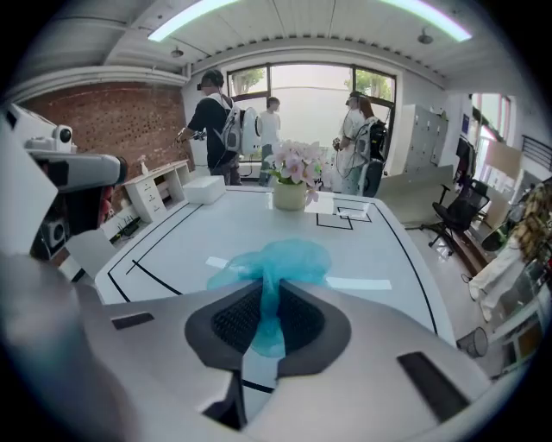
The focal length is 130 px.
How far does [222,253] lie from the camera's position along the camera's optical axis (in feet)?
0.87

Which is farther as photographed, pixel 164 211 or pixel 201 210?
pixel 164 211

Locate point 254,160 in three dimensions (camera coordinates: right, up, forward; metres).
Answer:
(-0.453, 1.373, 3.007)

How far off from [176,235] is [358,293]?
0.44 m

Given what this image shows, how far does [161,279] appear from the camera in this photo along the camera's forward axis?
0.662ft

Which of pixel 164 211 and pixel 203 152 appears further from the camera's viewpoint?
pixel 203 152

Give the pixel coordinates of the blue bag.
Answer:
(281, 257)

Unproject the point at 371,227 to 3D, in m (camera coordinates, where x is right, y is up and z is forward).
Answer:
(0.269, -0.030, 0.310)

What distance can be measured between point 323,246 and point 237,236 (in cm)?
20.1

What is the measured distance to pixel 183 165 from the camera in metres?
2.21

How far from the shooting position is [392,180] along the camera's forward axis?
67.94 inches

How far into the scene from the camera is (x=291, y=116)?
232.5cm

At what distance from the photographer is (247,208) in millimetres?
414

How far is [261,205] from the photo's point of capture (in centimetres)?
42.5

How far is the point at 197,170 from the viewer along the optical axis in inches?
122.16

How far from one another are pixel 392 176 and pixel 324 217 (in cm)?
241.4

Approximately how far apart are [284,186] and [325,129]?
2.84 m

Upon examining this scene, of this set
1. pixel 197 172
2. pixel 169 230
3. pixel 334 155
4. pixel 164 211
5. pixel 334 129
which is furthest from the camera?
pixel 197 172
